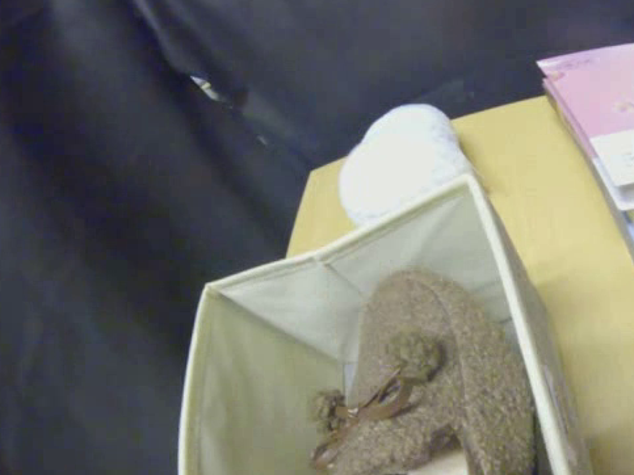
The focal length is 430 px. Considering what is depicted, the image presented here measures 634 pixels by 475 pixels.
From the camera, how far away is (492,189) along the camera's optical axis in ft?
1.403

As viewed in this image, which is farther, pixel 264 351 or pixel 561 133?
pixel 561 133

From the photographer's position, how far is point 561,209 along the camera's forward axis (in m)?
0.356

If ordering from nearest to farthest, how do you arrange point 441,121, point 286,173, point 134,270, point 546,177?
point 546,177 → point 441,121 → point 134,270 → point 286,173

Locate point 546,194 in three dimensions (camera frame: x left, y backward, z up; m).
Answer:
(-0.217, -0.378, 0.056)

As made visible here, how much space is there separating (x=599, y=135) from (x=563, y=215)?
0.110 metres

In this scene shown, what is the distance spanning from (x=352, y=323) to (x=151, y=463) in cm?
34.3

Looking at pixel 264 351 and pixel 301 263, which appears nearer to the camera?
pixel 301 263

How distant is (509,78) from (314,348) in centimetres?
58.4

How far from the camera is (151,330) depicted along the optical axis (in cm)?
50.7

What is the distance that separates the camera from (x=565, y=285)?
1.003 ft

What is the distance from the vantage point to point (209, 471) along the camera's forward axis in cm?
20.9

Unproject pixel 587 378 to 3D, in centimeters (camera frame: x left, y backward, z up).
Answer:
(-18.9, -24.5, -11.3)

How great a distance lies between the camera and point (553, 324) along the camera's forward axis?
0.950 ft

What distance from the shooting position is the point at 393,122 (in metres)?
0.448

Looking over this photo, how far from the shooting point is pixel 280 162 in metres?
0.782

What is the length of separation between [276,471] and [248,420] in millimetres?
42

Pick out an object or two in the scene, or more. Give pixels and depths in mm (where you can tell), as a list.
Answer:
- open white fabric storage box (242, 457): 233 mm
- fuzzy brown shoe (445, 378)
